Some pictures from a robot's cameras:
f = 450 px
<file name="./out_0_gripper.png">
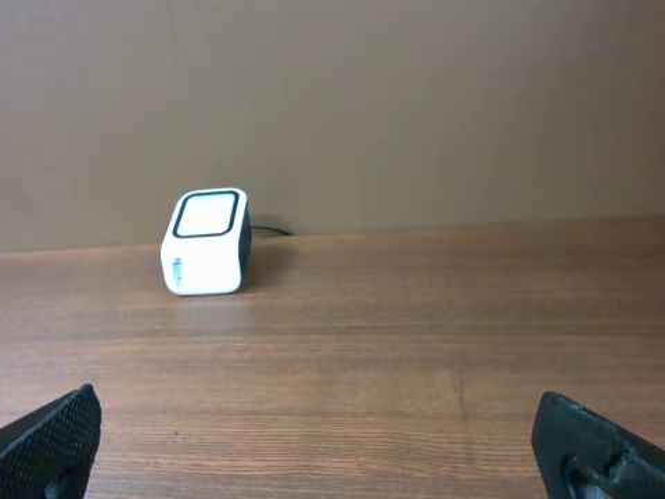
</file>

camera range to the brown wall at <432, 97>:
56 cm
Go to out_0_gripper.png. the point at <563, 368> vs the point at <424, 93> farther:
the point at <424, 93>
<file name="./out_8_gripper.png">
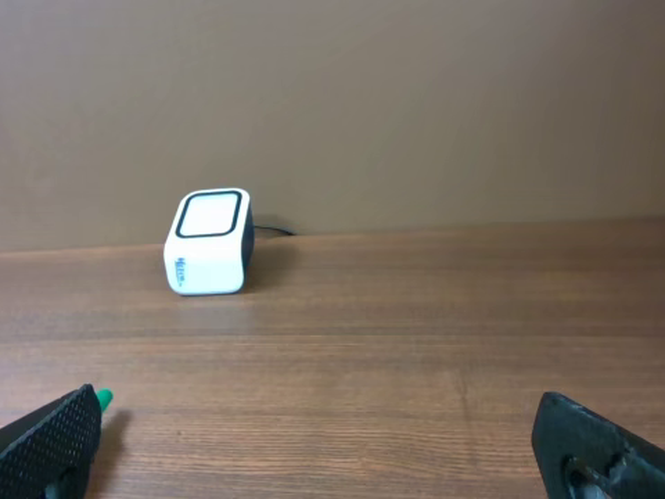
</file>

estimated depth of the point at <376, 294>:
49 cm
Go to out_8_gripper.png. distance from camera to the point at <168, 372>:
40 cm
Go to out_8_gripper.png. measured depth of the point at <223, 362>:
40 cm
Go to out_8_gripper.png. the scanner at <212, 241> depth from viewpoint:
50 cm
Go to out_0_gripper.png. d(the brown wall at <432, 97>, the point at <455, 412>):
38 cm
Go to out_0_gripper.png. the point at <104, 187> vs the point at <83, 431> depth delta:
54 cm
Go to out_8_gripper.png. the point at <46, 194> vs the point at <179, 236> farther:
the point at <46, 194>
